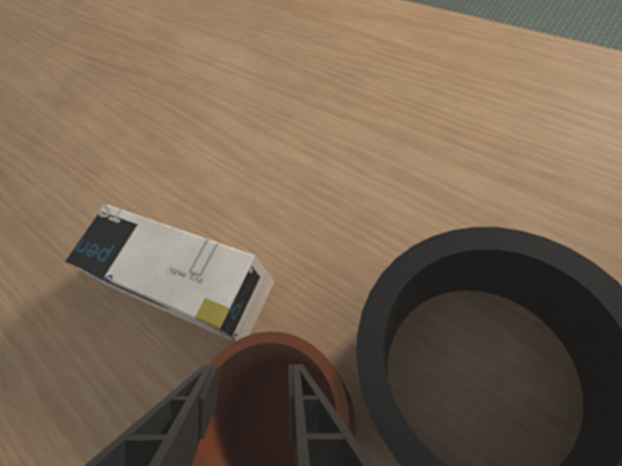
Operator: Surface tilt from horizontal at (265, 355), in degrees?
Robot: 89°
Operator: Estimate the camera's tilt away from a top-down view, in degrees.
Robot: 28°
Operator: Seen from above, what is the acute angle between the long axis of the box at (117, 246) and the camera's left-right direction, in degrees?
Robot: 23°
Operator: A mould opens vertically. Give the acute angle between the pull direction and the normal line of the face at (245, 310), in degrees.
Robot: 90°
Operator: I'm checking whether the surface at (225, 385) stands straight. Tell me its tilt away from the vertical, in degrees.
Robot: 1°
